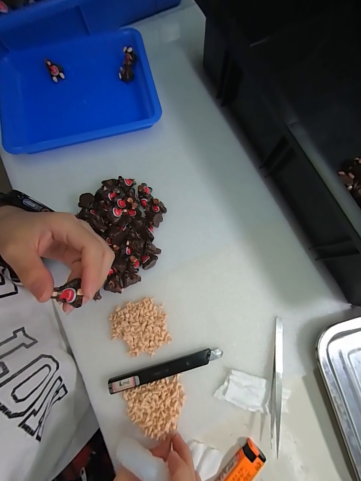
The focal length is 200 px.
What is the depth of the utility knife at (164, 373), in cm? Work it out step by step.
Opposite edges: (108, 387), (222, 352)
Real span parallel to the image plane ≈ 14.0 cm
Span in the image = √((222 − 108)² + (387 − 352)²) = 119 px
Depth = focal length × real span ÷ span in the image = 200 × 14.0 ÷ 119 = 23.5 cm
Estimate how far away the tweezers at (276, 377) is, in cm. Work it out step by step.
Opposite edges: (278, 316), (274, 451)
Real span parallel to the image plane ≈ 16.0 cm
Span in the image = √((278 − 274)² + (451 − 316)²) = 135 px
Depth = focal length × real span ÷ span in the image = 200 × 16.0 ÷ 135 = 23.7 cm
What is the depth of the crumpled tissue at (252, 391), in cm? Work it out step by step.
Opposite edges: (216, 390), (287, 411)
Real span parallel to the image plane ≈ 8.7 cm
Span in the image = √((287 − 216)² + (411 − 390)²) = 74 px
Depth = focal length × real span ÷ span in the image = 200 × 8.7 ÷ 74 = 23.5 cm
